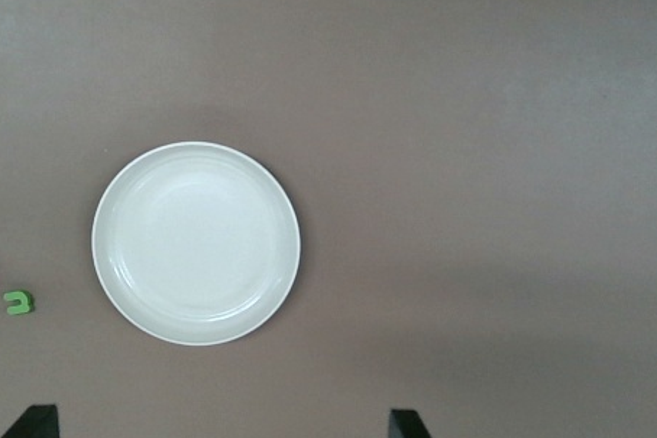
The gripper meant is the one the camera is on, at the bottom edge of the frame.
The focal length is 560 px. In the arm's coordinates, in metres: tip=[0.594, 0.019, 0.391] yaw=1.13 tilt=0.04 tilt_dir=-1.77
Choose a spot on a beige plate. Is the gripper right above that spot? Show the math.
Beige plate: pixel (197, 242)
Spot straight below the gripper: (264, 229)
Error right in the image ≈ -0.066 m
Error up in the image ≈ -0.012 m
Image right, in the arm's axes = (cos(yaw), sin(yaw)) = (cos(1.13), sin(1.13)) = (0.427, 0.904)
Image up, in the arm's axes = (-sin(yaw), cos(yaw)) = (-0.904, 0.427)
Move = error right · image right + error up · image up = -0.066 · (0.427, 0.904) + (-0.012) · (-0.904, 0.427) = (-0.017, -0.065) m
Goal = tip + move = (0.594, 0.019) + (-0.017, -0.065) = (0.577, -0.046) m
Distance to move = √((-0.017)² + (-0.065)²) = 0.067 m
Lined up (within 0.02 m)? 0.067 ≥ 0.02, so no
